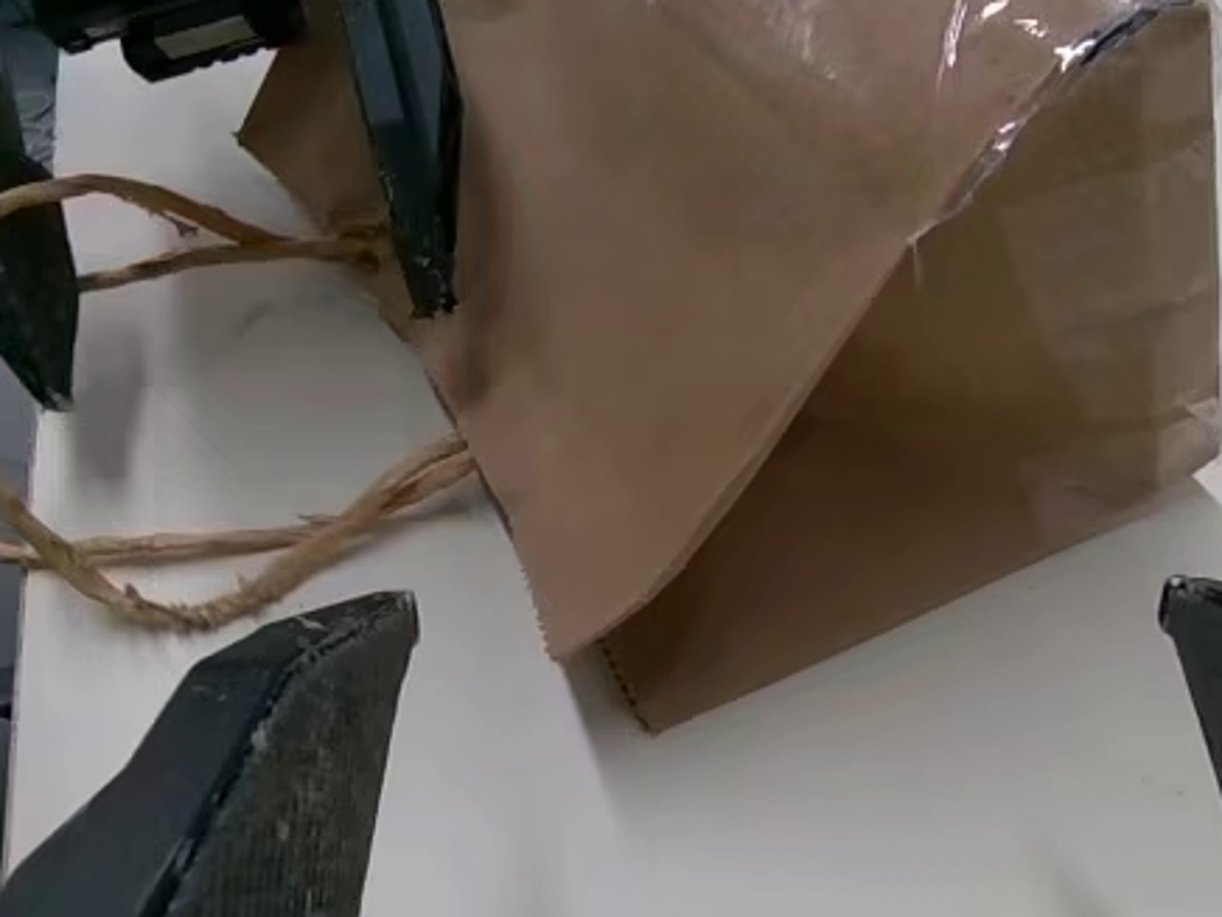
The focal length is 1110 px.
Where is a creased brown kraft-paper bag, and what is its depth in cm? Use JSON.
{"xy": [833, 326], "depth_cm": 14.8}
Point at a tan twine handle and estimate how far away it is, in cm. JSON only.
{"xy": [309, 548], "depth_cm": 19.6}
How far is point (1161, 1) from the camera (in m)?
0.13
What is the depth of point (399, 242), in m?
0.21
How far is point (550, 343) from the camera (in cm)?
19.8
